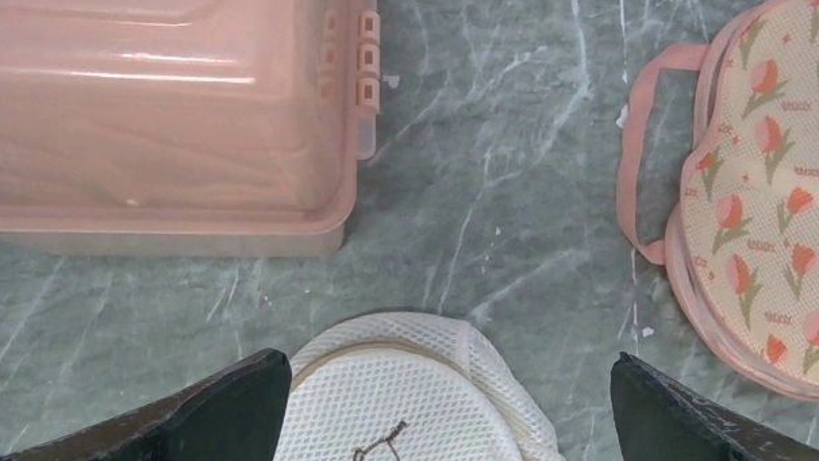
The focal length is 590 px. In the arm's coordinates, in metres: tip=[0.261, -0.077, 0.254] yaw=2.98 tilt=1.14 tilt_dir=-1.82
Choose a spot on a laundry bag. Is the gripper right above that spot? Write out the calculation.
Laundry bag: at (785, 249)
Going straight down, the gripper lands at: (403, 404)
Offset right in the picture ≈ 0.268 m
Offset up in the picture ≈ 0.113 m
Picture right, in the arm's axes = (cos(yaw), sin(yaw)) = (cos(2.98), sin(2.98)) = (-0.987, 0.161)
Picture up, in the arm's axes = (-sin(yaw), cos(yaw)) = (-0.161, -0.987)
Move = offset right × picture right + offset up × picture up = 0.268 × (-0.987, 0.161) + 0.113 × (-0.161, -0.987) = (-0.283, -0.068) m
Target = tip + move = (0.261, -0.077) + (-0.283, -0.068) = (-0.022, -0.145) m
Length of the move = √((-0.283)² + (-0.068)²) = 0.291 m
Lined up (within 0.02 m)? 0.291 ≥ 0.02, so no
